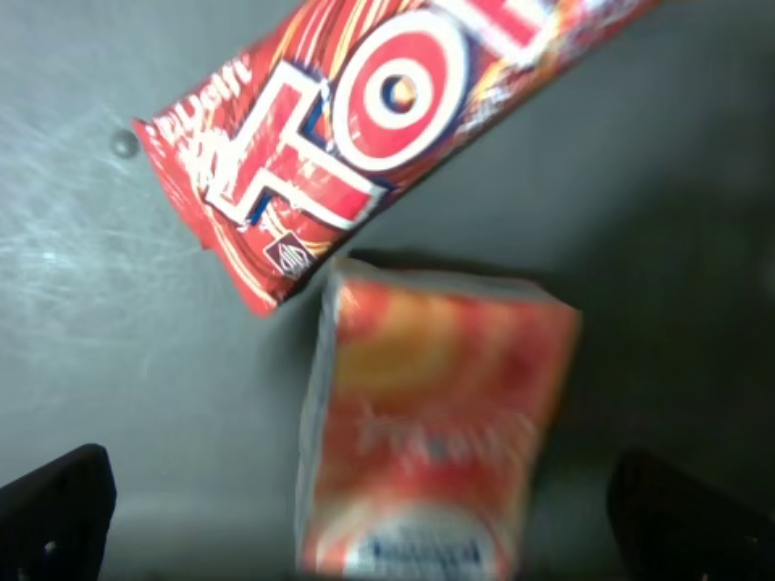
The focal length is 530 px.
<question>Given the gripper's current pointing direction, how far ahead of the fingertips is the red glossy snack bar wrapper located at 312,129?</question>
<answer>It's 0.050 meters.</answer>
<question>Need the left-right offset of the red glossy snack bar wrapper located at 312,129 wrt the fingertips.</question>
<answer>My estimate is 0.009 meters left.</answer>
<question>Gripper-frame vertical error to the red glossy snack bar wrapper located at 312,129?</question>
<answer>It's 0.053 meters up.</answer>
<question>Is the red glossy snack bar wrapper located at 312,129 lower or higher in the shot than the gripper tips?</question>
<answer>The red glossy snack bar wrapper located at 312,129 is higher in the shot.</answer>
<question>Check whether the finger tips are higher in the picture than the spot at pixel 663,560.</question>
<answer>Yes.</answer>
